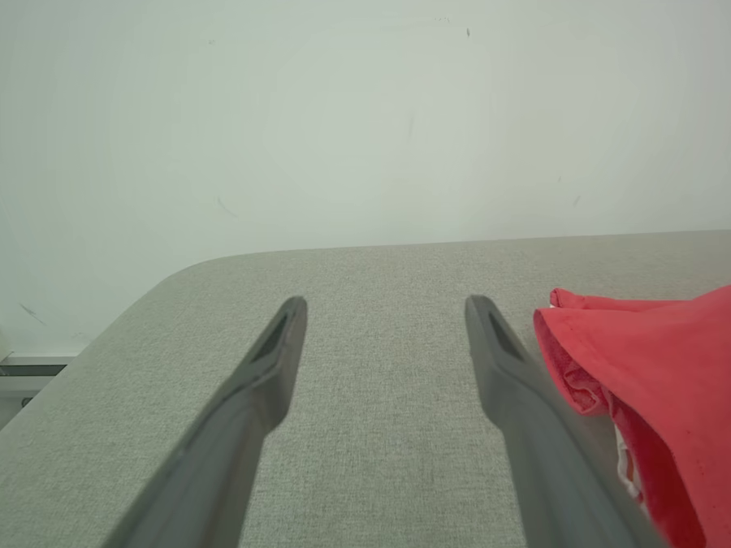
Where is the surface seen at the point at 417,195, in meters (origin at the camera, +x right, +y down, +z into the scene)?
(0.088, -0.131, 0.664)

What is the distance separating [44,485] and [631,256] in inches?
21.67

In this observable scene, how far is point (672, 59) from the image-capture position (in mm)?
557

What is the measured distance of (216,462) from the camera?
65mm

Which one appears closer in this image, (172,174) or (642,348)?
(642,348)

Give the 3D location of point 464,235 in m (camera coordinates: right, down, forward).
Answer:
(0.172, -0.067, 0.686)

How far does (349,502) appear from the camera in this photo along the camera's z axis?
20.4cm

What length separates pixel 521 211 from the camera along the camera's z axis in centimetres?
66.5

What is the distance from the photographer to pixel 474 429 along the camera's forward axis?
0.764ft

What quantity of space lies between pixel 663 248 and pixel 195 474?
0.534 meters

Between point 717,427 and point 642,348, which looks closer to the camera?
point 717,427

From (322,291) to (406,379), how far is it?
0.522 feet

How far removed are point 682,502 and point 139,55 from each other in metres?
0.781

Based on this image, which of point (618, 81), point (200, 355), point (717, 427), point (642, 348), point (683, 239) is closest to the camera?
point (717, 427)

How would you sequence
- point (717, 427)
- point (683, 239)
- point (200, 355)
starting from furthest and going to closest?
point (683, 239), point (200, 355), point (717, 427)

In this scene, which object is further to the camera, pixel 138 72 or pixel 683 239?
pixel 138 72

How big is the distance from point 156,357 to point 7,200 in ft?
2.044

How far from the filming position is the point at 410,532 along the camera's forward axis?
0.188 metres

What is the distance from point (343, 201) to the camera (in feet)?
2.215

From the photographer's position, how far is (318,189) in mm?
669

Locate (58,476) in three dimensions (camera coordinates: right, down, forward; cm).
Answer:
(-19.5, 12.8, 24.2)

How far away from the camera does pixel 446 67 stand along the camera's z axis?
0.587 metres

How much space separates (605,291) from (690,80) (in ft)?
1.501
